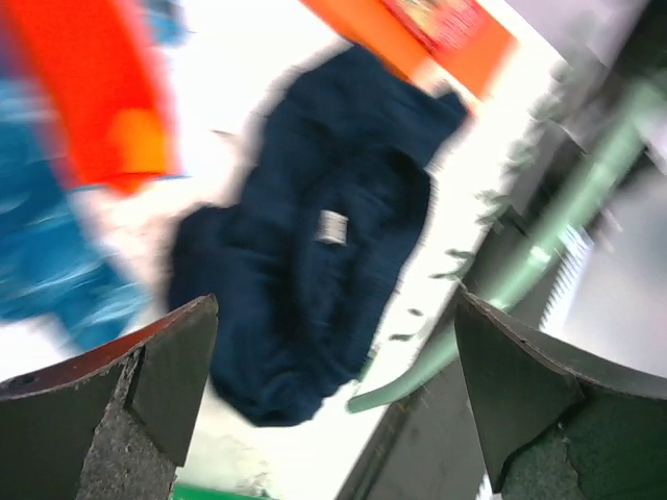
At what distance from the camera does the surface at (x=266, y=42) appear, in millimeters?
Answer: roughly 487mm
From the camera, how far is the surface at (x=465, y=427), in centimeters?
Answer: roughly 45.2cm
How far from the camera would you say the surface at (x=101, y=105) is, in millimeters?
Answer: roughly 315mm
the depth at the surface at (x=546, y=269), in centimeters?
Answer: roughly 54.9cm
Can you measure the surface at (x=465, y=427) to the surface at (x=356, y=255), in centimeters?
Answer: roughly 23.1cm
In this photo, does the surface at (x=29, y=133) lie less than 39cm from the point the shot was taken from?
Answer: yes
